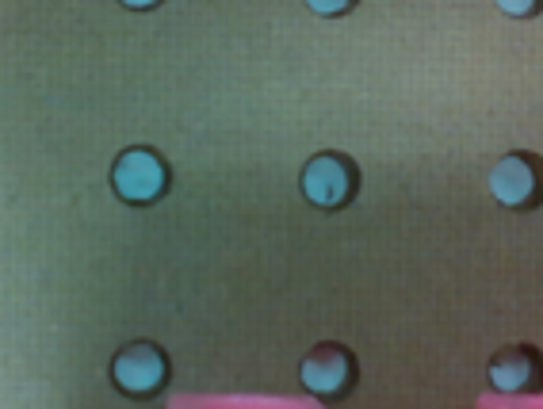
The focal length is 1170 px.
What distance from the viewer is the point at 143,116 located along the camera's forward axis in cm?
15.2

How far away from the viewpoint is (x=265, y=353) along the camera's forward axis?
6.07 inches

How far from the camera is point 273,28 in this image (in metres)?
0.155

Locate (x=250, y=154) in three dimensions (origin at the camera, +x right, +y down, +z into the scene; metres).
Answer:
(-0.003, -0.007, 0.154)

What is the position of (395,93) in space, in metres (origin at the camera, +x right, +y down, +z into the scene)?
(0.016, -0.015, 0.157)

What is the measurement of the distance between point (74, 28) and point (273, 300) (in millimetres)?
44

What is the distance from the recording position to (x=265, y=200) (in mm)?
154

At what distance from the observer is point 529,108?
0.161 meters

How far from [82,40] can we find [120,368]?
0.043m

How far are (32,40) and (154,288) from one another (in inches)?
1.41

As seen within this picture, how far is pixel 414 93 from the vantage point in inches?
6.22

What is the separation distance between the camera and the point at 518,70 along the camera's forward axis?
16.0cm

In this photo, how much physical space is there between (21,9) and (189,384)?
5.3 centimetres

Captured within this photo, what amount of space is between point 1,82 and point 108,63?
0.046ft

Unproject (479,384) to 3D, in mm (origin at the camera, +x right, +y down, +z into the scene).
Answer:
(27, 24, 159)

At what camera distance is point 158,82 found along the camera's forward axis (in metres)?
0.152

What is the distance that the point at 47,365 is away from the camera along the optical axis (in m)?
0.149

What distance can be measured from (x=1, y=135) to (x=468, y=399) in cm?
7.1
